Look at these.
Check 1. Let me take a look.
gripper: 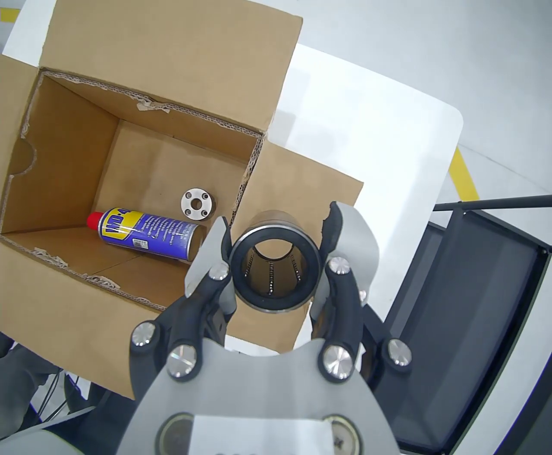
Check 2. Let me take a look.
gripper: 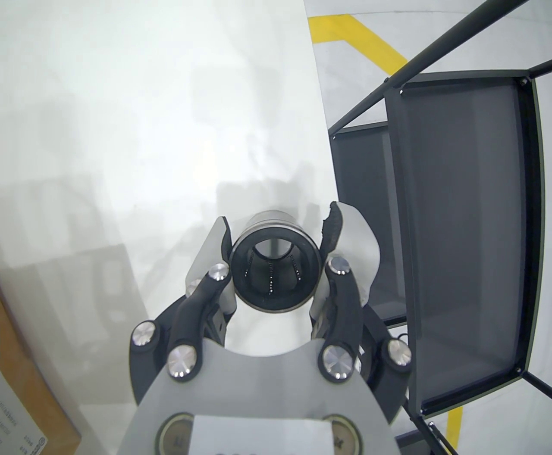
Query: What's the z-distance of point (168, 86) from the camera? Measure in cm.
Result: about 15.1 centimeters
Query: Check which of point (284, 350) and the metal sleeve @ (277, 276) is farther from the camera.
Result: point (284, 350)
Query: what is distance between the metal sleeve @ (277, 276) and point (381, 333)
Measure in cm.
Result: about 6.7 centimeters
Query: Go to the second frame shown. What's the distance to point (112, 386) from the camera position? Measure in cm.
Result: about 18.8 centimeters
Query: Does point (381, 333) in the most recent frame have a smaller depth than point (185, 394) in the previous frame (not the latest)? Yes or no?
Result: no
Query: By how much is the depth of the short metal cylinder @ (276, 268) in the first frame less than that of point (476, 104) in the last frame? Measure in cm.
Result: 25.5 centimeters
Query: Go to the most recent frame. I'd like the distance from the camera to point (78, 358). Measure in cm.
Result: about 18.0 centimeters
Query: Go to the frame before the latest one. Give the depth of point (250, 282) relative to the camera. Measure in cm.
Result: about 11.5 centimeters
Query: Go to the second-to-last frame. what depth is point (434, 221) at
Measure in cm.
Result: about 98.4 centimeters
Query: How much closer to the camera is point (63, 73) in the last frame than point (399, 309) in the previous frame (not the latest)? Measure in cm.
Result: 75.9 centimeters
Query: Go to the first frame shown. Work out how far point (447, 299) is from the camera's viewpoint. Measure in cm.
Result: about 58.8 centimeters
